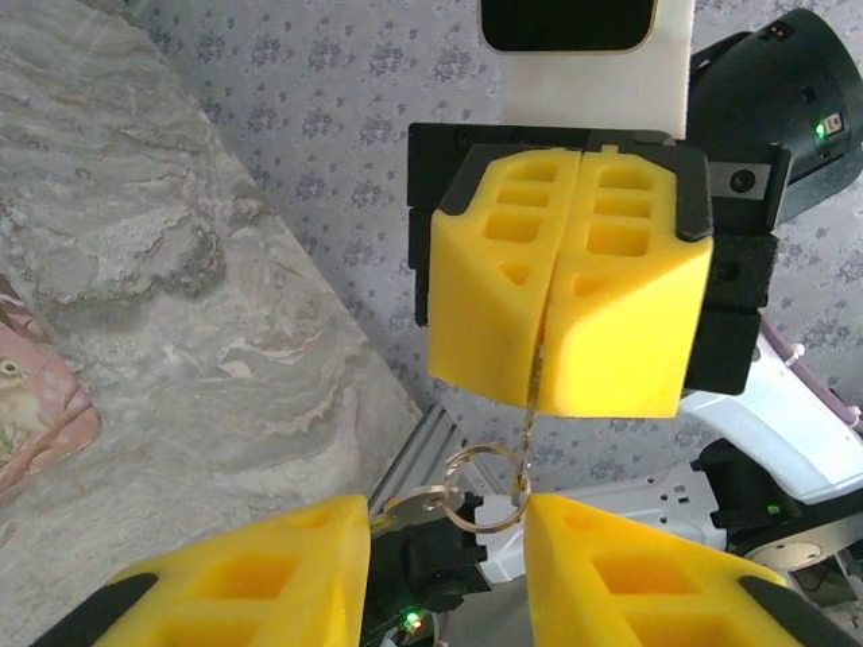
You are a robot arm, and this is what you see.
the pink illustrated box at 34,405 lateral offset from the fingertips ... Left 23.1 centimetres
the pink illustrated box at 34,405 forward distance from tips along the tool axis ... 17.5 centimetres
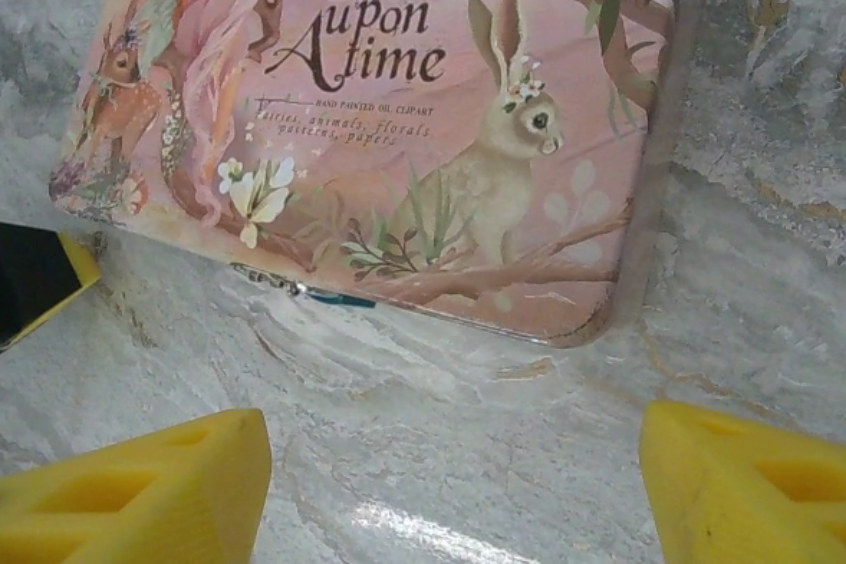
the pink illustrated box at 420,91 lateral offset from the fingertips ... Left 0.9 centimetres
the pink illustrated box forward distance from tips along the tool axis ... 10.3 centimetres
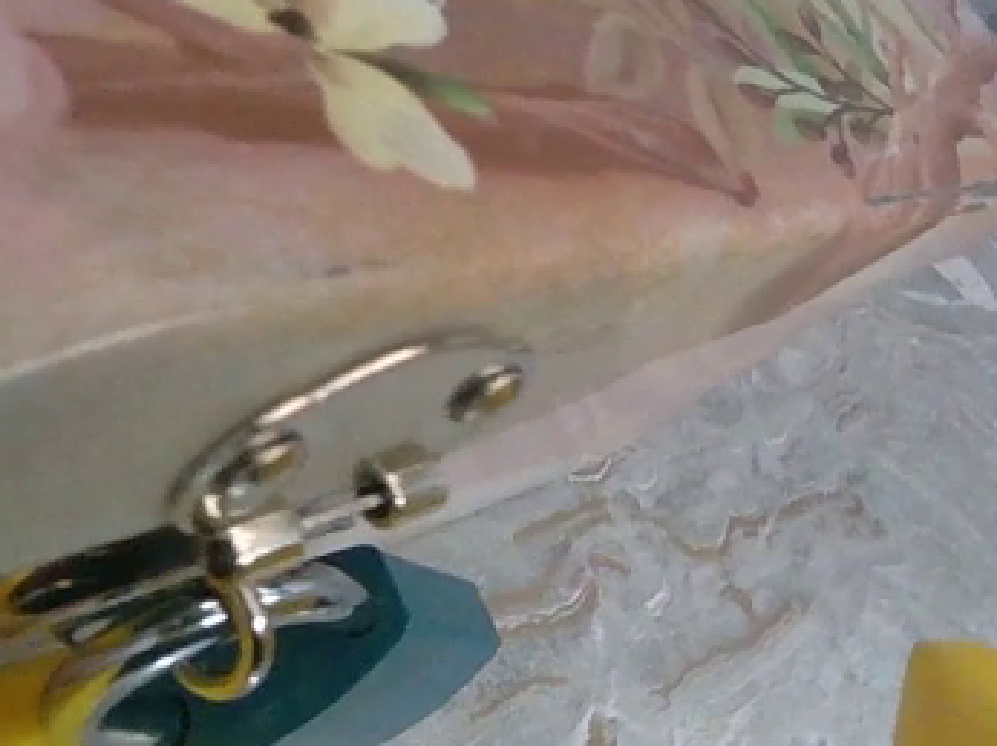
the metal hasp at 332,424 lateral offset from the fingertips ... Left 1.1 centimetres
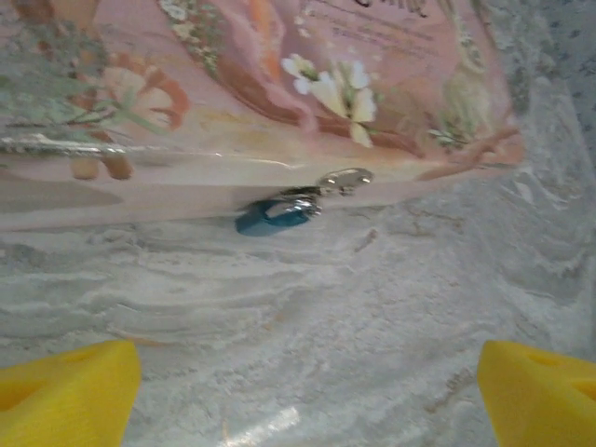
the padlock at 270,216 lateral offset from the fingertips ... Left 1.5 centimetres
